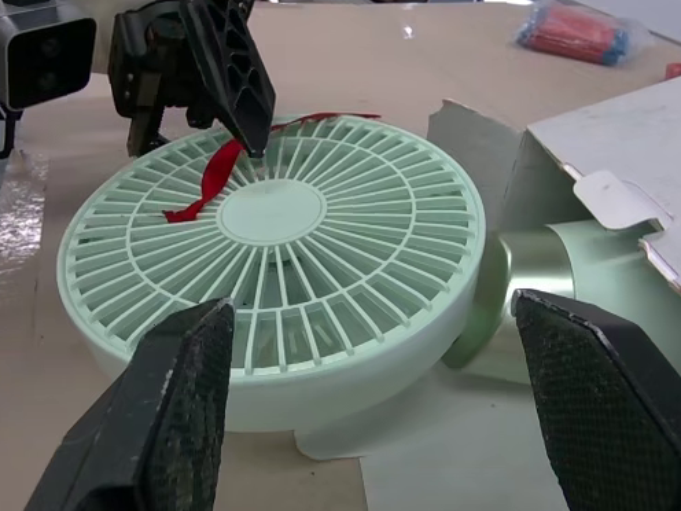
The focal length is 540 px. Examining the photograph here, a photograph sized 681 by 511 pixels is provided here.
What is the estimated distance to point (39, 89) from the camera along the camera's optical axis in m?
0.214

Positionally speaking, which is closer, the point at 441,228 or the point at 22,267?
the point at 441,228

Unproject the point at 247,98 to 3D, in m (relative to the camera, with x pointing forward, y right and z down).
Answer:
(0.203, -0.036, -0.060)

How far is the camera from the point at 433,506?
0.177 m

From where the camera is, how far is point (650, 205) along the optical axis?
16.5 cm

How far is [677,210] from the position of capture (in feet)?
0.549

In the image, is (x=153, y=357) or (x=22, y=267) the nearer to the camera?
(x=153, y=357)

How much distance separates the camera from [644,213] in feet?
0.522

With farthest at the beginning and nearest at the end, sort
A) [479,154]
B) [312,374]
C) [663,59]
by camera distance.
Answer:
[663,59] → [479,154] → [312,374]

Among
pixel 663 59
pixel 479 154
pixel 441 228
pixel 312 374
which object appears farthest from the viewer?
pixel 663 59

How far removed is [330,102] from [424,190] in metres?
0.276

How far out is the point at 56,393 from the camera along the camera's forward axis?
19.9 centimetres

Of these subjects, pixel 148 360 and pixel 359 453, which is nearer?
pixel 148 360

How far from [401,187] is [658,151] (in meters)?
0.097

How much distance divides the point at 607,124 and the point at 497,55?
1.316ft

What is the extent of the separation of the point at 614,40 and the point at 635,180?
0.489 metres

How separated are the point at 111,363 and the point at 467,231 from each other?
0.109m

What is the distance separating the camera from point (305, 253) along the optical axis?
16.2 centimetres

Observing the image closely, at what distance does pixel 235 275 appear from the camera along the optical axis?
0.532ft

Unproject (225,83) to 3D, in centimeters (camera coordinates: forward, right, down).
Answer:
(19.5, -4.2, -6.3)

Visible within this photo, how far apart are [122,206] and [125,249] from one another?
2.6cm

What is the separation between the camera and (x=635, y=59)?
606 millimetres

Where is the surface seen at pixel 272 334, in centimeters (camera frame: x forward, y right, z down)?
(13.8, -1.8, 2.1)
